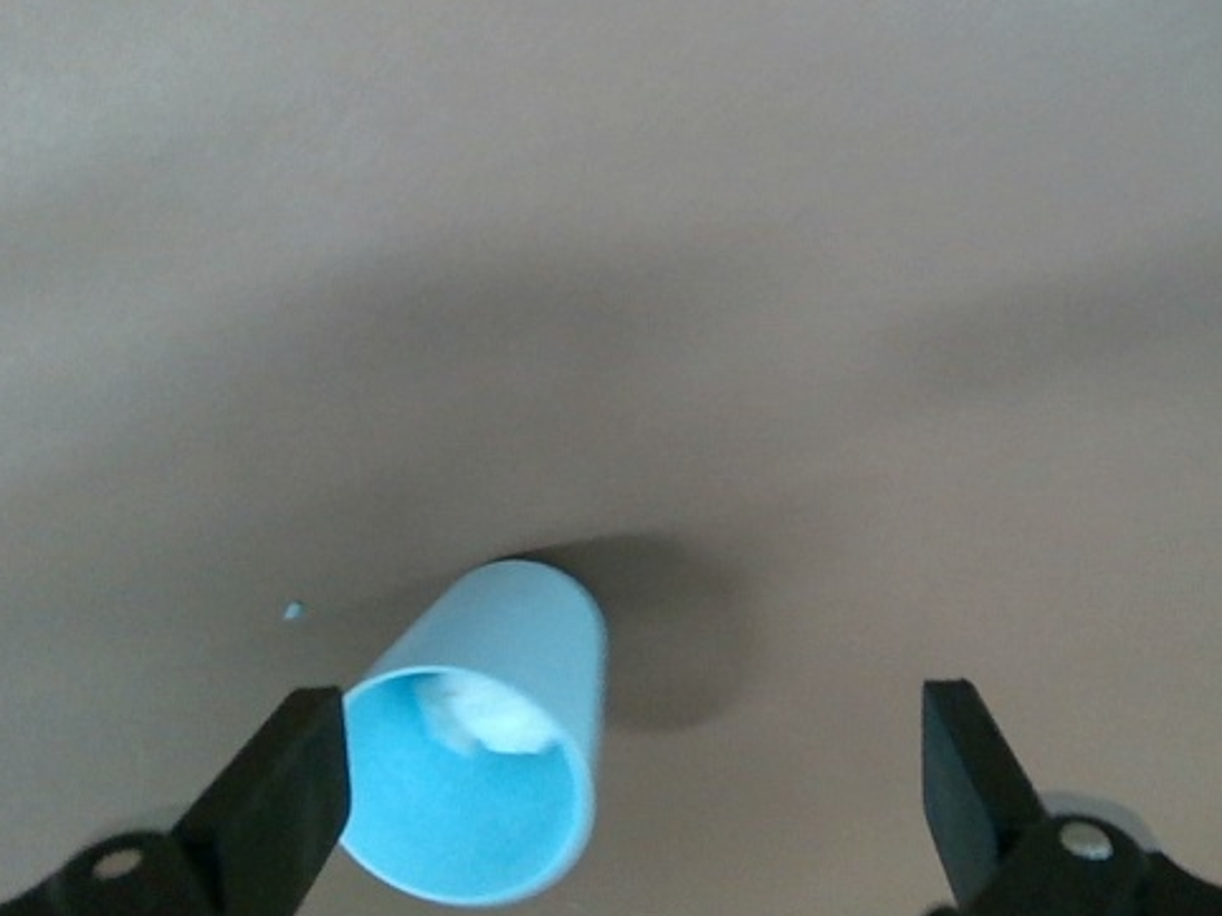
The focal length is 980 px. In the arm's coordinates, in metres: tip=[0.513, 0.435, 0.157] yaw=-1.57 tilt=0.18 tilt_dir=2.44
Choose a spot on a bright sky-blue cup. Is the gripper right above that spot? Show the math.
Bright sky-blue cup: at (464, 821)
Spot straight below the gripper: (721, 402)
Gap right in the picture ≈ -0.069 m
Gap up in the picture ≈ -0.109 m
Picture right, in the arm's axes = (cos(yaw), sin(yaw)) = (cos(-1.57), sin(-1.57)) = (0.001, -1.000)
Picture up, in the arm's axes = (-sin(yaw), cos(yaw)) = (1.000, 0.001)
Move = gap right · picture right + gap up · picture up = -0.069 · (0.001, -1.000) + (-0.109) · (1.000, 0.001) = (-0.109, 0.069) m
Goal = tip + move = (0.513, 0.435) + (-0.109, 0.069) = (0.404, 0.504) m
Distance to move = √((-0.109)² + 0.069²) = 0.129 m
Lined up (within 0.02 m)? 0.129 ≥ 0.02, so no
